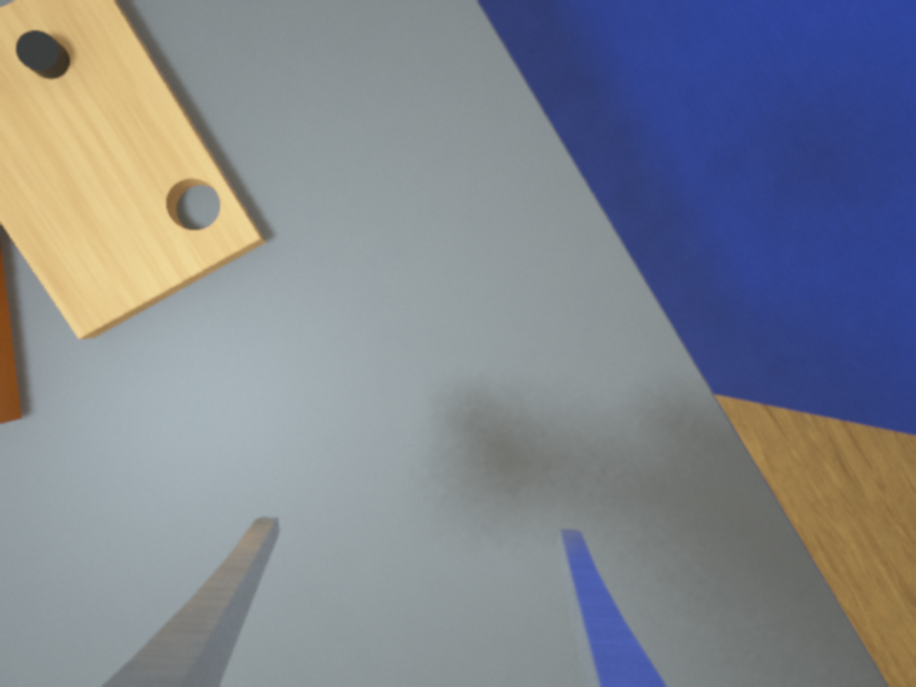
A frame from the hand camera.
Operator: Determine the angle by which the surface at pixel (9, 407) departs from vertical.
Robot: roughly 0°
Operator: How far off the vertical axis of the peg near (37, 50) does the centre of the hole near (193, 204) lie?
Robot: roughly 0.08 metres
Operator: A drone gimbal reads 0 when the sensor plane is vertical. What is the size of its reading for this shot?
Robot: roughly 82°
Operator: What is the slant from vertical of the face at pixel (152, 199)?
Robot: roughly 90°
